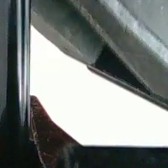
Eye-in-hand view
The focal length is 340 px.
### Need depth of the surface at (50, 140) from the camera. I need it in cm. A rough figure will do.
9 centimetres.

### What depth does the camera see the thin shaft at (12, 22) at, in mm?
89 millimetres or so.

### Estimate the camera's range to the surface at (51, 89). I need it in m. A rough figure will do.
Roughly 0.55 metres from the viewpoint.

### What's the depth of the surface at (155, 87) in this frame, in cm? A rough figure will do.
Depth: 10 centimetres.

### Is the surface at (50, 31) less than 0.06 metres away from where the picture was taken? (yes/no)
no

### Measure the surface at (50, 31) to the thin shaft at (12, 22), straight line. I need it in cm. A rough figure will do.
Estimated: 2 centimetres.

